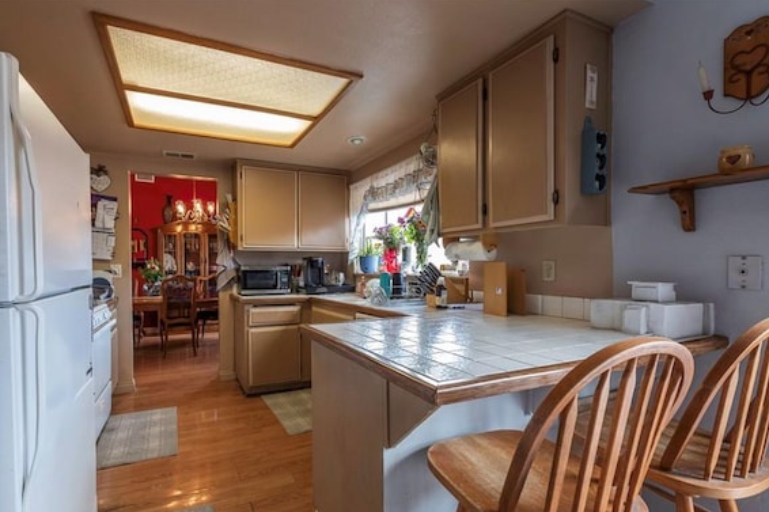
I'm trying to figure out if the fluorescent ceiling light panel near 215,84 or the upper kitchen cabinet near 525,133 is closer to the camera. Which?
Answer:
The upper kitchen cabinet.
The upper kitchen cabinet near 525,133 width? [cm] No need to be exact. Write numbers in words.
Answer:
Ninety-five centimetres.
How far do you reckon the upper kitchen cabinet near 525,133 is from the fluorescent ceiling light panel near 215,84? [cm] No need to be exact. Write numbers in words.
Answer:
One hundred forty-seven centimetres.
